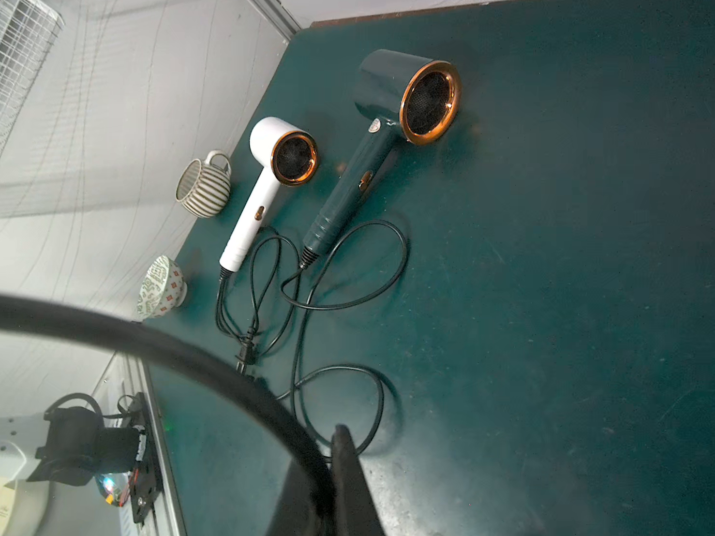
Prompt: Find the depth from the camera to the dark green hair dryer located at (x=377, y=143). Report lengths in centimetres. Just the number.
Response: 38.0

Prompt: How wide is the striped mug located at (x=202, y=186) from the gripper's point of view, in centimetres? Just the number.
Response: 10.9

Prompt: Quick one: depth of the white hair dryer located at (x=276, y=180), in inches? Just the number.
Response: 20.3

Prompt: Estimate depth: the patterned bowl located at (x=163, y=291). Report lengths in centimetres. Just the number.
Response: 60.1

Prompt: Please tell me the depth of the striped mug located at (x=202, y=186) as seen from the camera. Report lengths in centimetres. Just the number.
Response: 63.0

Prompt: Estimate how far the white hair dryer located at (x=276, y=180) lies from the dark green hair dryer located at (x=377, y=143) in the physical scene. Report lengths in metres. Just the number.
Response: 0.191

